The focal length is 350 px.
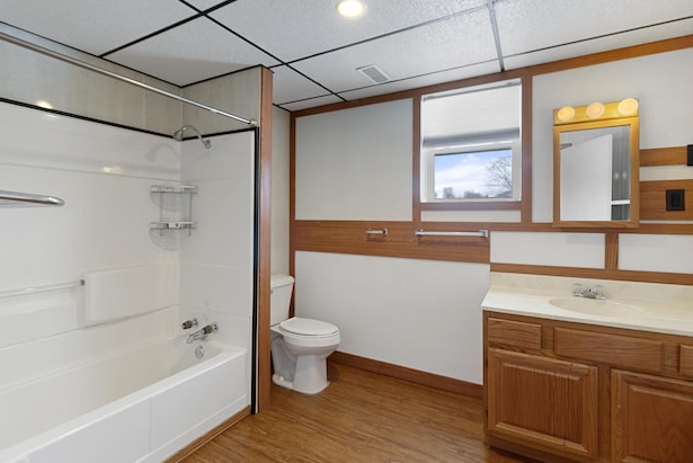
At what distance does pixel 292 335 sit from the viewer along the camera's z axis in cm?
257

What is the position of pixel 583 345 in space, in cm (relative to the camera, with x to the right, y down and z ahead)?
(117, 56, 171)

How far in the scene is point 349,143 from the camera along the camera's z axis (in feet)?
9.97

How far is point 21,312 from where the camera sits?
1.84 m

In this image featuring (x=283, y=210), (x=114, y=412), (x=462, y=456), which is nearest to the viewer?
(x=114, y=412)

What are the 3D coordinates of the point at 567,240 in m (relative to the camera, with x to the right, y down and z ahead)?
(1.41, 0.06, 2.21)

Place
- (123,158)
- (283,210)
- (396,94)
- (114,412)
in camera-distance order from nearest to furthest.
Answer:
(114,412)
(123,158)
(396,94)
(283,210)

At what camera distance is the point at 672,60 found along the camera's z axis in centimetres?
196

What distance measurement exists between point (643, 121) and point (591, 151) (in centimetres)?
31

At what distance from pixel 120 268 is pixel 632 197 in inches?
124

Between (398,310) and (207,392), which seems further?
(398,310)

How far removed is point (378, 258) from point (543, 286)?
1.22 m

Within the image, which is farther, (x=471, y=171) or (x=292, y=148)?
(x=292, y=148)

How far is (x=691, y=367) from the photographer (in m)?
1.52

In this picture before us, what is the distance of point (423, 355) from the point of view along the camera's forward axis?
2.72 metres

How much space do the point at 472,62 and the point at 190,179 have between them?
2123 mm

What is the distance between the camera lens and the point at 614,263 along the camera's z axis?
2087mm

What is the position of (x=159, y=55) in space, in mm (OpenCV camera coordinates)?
(-1165, -1094, 2156)

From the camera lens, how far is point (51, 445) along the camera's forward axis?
1360 millimetres

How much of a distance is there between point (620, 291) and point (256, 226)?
2279 mm

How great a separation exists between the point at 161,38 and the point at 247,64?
0.52 m

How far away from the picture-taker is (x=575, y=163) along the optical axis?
2.15 m

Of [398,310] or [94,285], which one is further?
[398,310]
